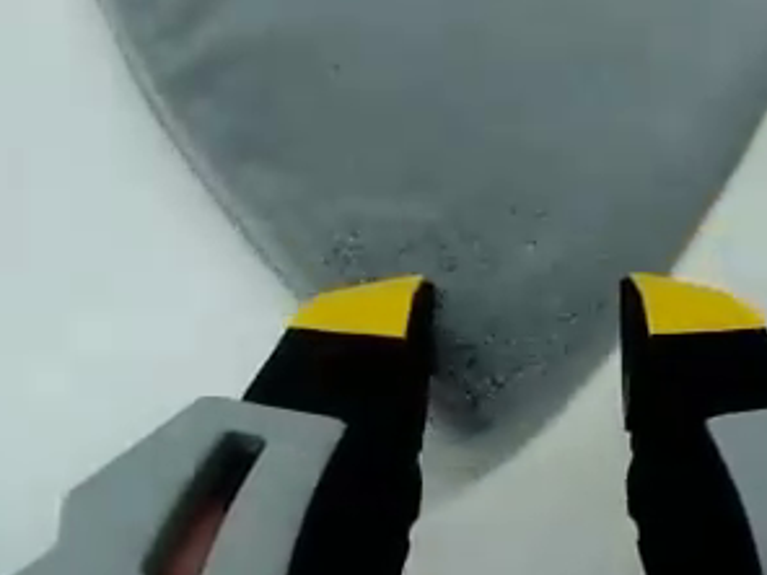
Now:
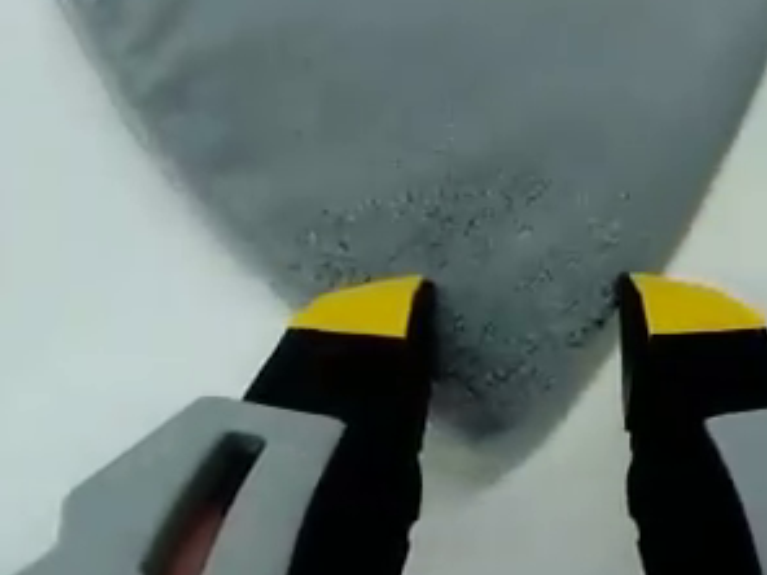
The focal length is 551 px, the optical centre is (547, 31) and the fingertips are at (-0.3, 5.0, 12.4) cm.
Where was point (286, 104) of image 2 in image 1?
[306, 106]
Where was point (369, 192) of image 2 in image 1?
[382, 193]
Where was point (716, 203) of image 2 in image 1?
[706, 239]
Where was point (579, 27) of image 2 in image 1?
[590, 64]
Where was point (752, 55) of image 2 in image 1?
[750, 106]
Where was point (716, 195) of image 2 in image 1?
[706, 232]
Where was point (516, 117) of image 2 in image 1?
[527, 141]
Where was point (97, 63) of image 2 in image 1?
[121, 41]
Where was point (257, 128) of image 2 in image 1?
[278, 125]
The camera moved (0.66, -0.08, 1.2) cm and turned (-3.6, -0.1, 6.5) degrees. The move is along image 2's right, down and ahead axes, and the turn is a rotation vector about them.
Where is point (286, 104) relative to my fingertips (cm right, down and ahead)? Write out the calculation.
Same point in image 1: (306, 106)
Lens distortion: too large to triangulate
Depth by eye ~ 15.8 cm
Right of the camera ~ -8.2 cm
Down from the camera ~ 2.3 cm
Offset = (right, down, depth) - fingertips = (-8.2, 2.3, 15.8) - (-0.3, 5.0, 12.4) = (-7.9, -2.7, 3.4) cm
Between the fingers? no
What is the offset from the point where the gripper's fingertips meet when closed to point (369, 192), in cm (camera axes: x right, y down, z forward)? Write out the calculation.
Same point in image 1: (382, 193)
Lens distortion: too large to triangulate
Depth by eye ~ 14.0 cm
Right of the camera ~ -4.8 cm
Down from the camera ~ 4.4 cm
Offset = (right, down, depth) - fingertips = (-4.8, 4.4, 14.0) - (-0.3, 5.0, 12.4) = (-4.5, -0.6, 1.6) cm
Between the fingers? no
